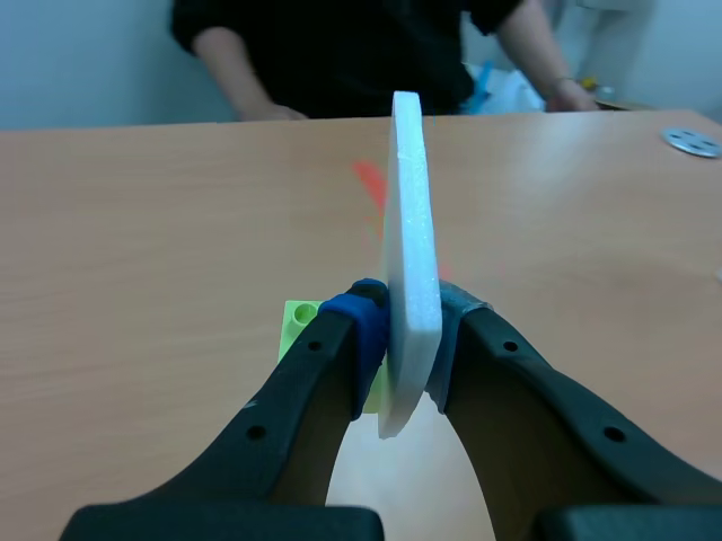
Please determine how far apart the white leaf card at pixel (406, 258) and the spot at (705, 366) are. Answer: 32.0 cm.
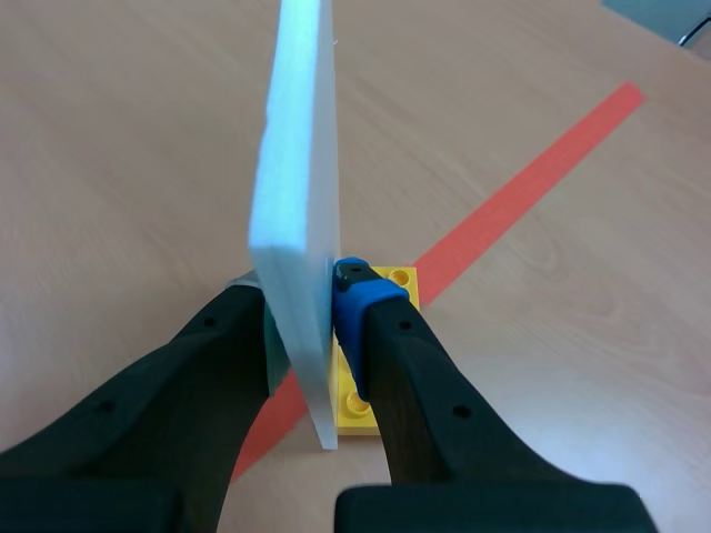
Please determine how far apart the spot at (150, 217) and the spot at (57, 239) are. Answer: 4.3 cm.
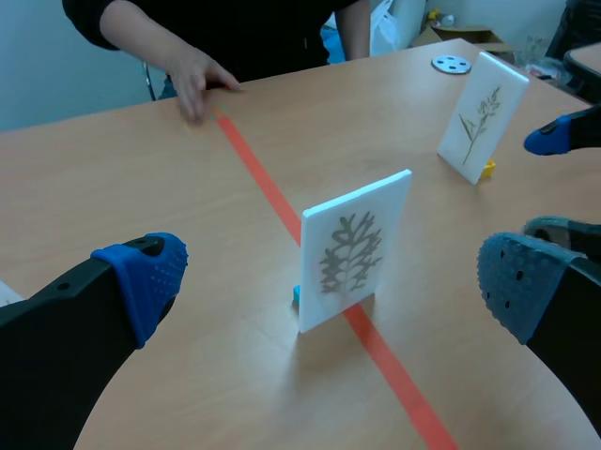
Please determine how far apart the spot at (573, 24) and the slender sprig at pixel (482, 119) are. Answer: 209.4 cm.
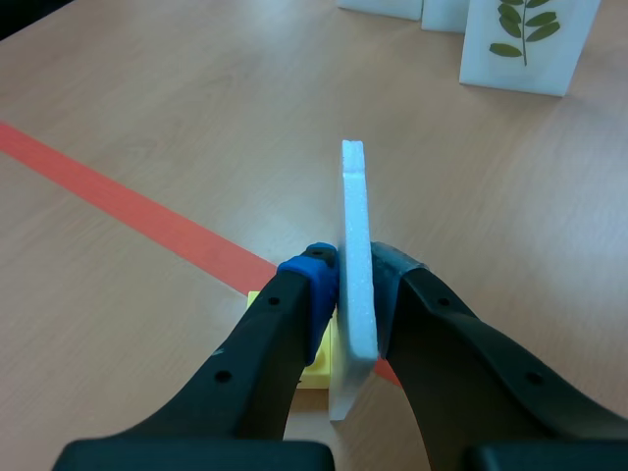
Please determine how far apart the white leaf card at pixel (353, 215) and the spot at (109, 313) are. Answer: 14.6 cm.
